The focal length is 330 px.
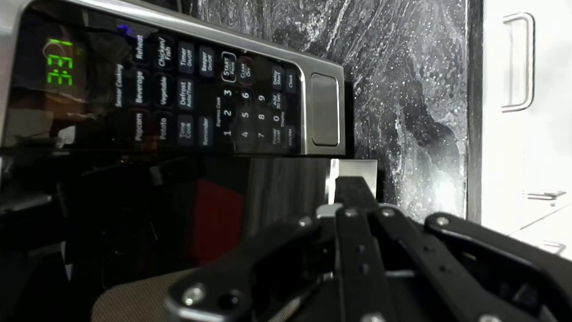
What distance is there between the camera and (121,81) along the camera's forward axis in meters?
0.206

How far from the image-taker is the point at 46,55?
0.595 ft

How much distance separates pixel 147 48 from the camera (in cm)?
21.6

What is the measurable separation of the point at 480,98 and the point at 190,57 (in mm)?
253

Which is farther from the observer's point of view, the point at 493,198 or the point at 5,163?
the point at 493,198

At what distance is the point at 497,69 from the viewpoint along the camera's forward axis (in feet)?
1.197

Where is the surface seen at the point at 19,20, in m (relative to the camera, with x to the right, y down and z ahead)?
(-0.138, -0.073, 0.173)

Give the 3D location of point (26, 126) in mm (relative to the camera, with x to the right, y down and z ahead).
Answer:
(-137, -18, 176)

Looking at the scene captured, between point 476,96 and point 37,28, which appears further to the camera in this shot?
point 476,96

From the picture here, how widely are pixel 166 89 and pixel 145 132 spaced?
33mm

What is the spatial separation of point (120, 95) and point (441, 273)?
0.654 ft

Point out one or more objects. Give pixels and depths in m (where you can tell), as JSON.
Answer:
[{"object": "lit keypad panel", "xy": [196, 89], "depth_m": 0.239}, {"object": "door", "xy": [156, 210]}]

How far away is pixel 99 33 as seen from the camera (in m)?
0.198

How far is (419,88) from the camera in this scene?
12.36 inches

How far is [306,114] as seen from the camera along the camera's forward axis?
0.310m

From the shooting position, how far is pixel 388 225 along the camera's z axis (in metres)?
0.118

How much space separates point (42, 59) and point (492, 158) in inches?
15.27

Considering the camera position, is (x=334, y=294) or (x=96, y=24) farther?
(x=96, y=24)
